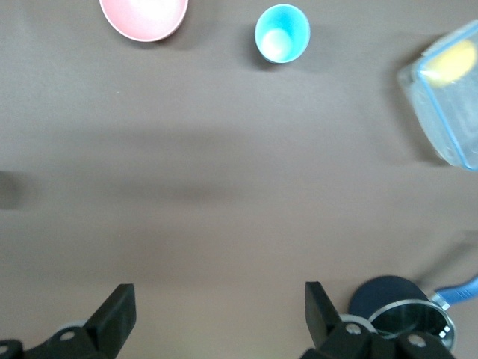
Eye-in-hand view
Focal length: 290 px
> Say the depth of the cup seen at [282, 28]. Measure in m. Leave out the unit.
0.47
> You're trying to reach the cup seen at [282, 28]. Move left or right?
right
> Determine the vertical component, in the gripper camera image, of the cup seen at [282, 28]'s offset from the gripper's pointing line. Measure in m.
up: 0.27
